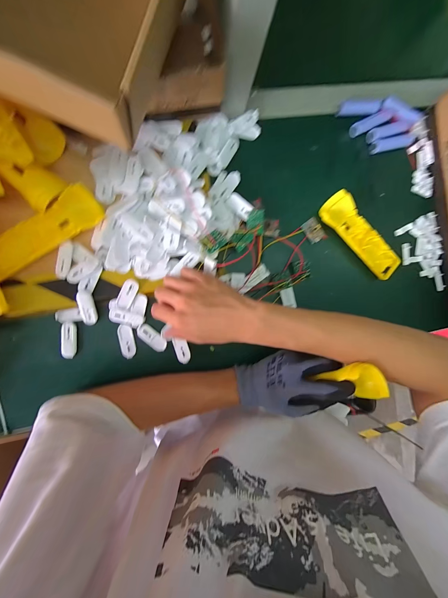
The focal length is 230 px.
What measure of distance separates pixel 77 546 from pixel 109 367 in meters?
0.20

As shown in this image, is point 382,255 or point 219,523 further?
point 382,255

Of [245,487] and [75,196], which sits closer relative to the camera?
[245,487]

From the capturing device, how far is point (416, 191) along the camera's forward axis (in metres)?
0.40

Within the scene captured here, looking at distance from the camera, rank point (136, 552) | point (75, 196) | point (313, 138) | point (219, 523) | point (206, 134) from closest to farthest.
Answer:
point (136, 552) → point (219, 523) → point (75, 196) → point (206, 134) → point (313, 138)

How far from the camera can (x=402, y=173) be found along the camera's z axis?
1.292 ft

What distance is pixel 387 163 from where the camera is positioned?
387 millimetres

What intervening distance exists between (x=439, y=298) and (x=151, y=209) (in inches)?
20.80

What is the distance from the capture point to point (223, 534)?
19.8 centimetres

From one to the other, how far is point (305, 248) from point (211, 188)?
179 mm

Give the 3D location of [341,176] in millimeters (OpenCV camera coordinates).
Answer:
(192, -200, 374)

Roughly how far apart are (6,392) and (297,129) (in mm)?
567

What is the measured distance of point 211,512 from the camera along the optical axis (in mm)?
199

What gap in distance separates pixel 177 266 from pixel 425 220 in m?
0.43

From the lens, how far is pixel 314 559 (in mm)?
202

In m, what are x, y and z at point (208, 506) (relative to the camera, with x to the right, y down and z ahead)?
(-0.013, 0.183, 0.201)

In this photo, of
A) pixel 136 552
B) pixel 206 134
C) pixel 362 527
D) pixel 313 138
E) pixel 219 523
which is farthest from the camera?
pixel 313 138

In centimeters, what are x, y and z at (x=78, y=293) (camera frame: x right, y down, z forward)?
(-19.6, -0.8, 30.7)

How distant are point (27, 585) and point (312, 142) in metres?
0.54

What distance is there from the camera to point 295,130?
0.36 m

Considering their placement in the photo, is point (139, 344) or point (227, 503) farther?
point (139, 344)

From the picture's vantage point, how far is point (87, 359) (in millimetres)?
332

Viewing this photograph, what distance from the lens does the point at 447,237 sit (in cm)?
39.6
